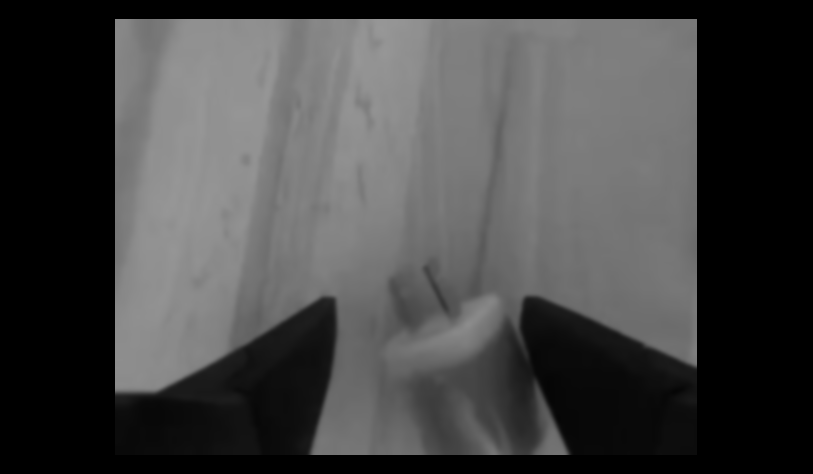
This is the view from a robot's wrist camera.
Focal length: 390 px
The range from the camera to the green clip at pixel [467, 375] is 9.3 cm.
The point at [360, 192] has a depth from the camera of 11.7 cm.
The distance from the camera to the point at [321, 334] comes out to 8.7 cm.
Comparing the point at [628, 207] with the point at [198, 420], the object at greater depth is the point at [628, 207].
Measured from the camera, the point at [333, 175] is 11.7 cm away.
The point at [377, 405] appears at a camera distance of 11.3 cm.
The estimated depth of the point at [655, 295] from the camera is 11.8 cm.
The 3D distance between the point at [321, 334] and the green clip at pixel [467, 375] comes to 3.6 cm.
